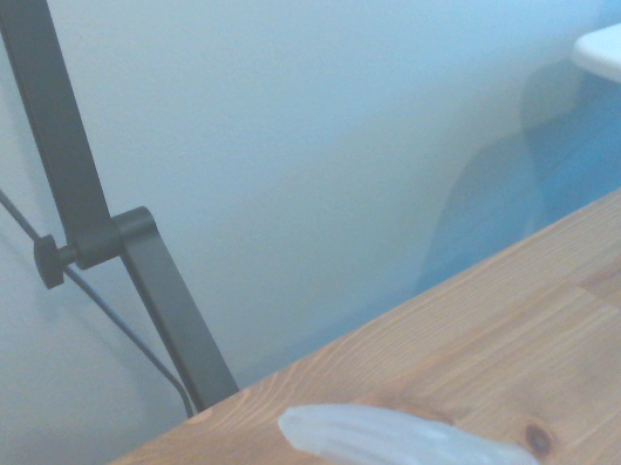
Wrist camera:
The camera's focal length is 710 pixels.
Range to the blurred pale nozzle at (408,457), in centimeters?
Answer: Depth: 34.8 centimeters.
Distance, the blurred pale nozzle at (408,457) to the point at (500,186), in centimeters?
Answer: Roughly 61.6 centimeters in a straight line.
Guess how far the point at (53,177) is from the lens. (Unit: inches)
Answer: That's 15.7 inches.
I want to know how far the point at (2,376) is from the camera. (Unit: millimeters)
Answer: Approximately 582 millimeters.
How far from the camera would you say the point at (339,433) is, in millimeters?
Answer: I'd estimate 359 millimeters.
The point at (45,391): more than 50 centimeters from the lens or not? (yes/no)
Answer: Yes.
